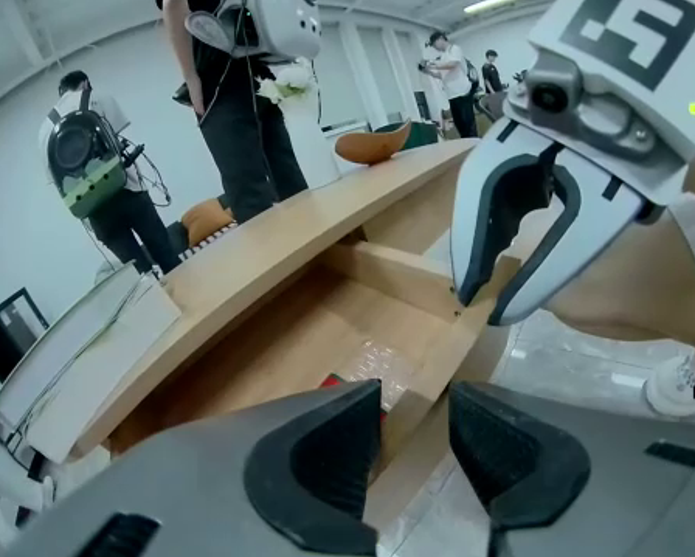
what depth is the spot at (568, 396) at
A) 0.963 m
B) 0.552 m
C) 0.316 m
C
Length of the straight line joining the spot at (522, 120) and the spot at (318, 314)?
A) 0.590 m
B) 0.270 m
B
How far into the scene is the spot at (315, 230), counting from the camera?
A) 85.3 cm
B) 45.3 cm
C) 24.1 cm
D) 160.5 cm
C
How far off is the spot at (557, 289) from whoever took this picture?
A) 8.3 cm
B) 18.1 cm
A
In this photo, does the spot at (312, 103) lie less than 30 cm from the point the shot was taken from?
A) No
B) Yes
A
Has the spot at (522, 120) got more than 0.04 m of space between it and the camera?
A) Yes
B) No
A
